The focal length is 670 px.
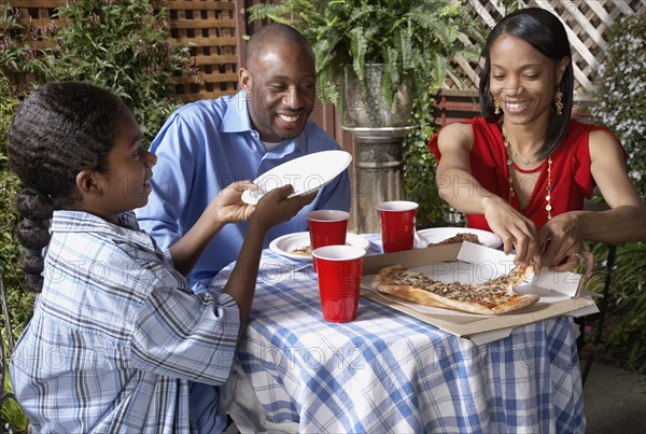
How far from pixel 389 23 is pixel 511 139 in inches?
73.0

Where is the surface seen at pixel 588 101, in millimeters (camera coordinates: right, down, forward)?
(1886, -819, 4730)

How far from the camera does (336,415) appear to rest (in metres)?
1.27

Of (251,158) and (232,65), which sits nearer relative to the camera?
(251,158)

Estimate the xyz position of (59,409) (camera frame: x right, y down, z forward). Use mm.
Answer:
(-566, 414, 1432)

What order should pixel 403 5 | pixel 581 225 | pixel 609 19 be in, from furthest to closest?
pixel 609 19 → pixel 403 5 → pixel 581 225

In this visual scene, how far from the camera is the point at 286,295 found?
1.58 m

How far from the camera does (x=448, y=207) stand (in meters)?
5.11

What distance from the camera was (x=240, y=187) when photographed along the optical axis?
1.80 m

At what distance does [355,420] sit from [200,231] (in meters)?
0.80

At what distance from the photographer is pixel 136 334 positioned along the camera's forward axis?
52.4 inches

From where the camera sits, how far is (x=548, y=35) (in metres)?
2.06

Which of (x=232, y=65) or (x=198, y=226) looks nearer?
(x=198, y=226)

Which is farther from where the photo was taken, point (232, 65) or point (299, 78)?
point (232, 65)

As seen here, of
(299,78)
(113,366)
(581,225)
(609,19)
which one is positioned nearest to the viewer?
(113,366)

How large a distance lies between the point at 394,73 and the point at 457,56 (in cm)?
50

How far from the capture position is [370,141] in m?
4.35

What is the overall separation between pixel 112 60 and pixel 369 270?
2.82m

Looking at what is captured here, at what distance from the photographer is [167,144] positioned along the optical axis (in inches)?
88.0

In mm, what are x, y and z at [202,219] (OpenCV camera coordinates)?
(-334, 6, 1853)

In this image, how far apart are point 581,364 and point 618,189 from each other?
1705 mm

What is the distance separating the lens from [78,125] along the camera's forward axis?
1.42 metres

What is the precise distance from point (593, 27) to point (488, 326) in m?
4.23
